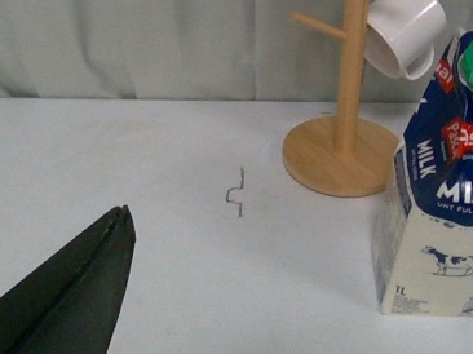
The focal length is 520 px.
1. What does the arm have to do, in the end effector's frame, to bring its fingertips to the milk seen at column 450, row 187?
8.4 cm right / 11.9 cm down / 15.2 cm forward
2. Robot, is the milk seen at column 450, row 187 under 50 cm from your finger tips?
yes
